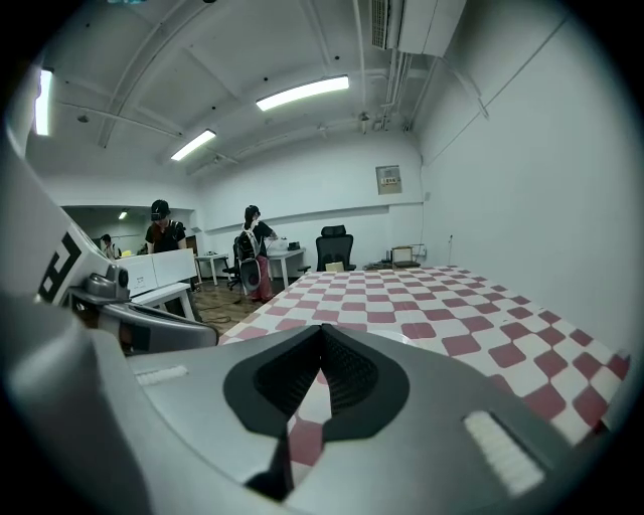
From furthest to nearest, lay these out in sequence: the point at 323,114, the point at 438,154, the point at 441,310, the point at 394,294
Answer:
the point at 323,114, the point at 438,154, the point at 394,294, the point at 441,310

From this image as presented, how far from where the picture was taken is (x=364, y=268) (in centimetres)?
236.3

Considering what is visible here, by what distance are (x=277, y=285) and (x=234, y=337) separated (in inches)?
92.27

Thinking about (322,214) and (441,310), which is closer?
(441,310)

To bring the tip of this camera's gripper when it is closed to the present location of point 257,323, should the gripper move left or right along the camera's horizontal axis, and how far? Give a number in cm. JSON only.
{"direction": "left", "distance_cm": 20.4}

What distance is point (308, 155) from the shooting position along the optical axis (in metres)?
2.266

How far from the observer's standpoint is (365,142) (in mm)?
2050

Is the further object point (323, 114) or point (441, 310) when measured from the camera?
point (323, 114)

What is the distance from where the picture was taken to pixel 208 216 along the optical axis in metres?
2.955

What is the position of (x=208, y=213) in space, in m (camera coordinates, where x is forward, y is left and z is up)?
(2.944, 2.697, 0.926)

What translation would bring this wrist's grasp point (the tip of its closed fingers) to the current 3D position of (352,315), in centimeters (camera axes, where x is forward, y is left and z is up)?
(33.0, -8.6, -13.1)

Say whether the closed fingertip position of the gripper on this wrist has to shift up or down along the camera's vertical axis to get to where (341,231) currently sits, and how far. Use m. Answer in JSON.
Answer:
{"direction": "up", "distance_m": 0.312}

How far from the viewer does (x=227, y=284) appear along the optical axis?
2.880m

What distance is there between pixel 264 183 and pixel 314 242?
4.690 feet

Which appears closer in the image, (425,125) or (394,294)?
(394,294)

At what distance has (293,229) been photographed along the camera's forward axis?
2642 mm

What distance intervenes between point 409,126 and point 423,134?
0.320m

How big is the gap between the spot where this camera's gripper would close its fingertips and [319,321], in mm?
345

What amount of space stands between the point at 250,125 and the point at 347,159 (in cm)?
162.7

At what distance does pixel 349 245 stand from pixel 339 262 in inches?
8.40

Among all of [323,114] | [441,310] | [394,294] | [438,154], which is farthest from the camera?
[323,114]

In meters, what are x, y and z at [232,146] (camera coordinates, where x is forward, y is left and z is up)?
(2.181, 1.697, 1.961)

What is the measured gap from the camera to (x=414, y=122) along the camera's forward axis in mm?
1648

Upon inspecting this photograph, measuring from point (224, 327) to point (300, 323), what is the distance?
5.198ft

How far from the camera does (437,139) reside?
1.344m

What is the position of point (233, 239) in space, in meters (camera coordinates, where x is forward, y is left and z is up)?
(2.943, 1.954, 0.300)

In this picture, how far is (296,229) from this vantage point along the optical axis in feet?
8.634
